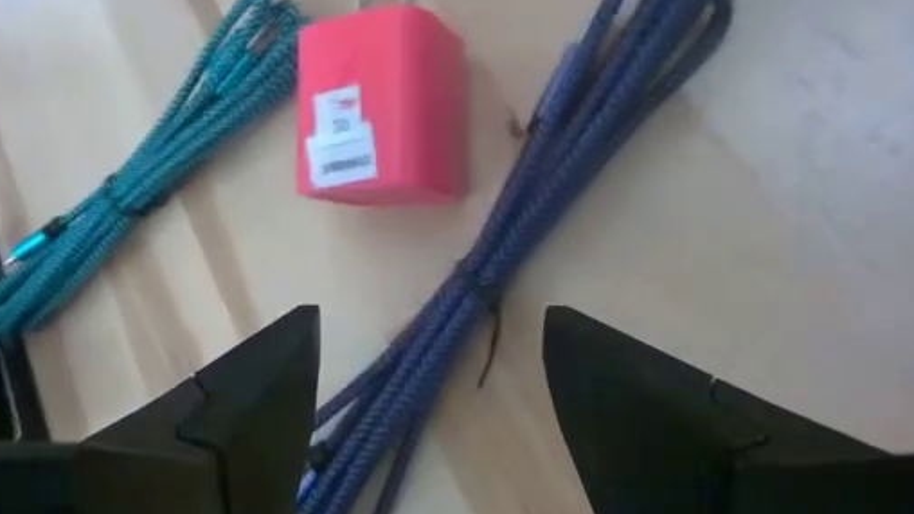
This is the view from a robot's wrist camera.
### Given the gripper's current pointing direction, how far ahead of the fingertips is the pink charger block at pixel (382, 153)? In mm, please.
Approx. 22 mm

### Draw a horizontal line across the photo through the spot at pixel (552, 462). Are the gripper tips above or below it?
Above

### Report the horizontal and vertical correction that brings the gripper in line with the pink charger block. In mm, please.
Left: 10 mm and up: 28 mm

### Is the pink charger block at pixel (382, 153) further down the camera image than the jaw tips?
No

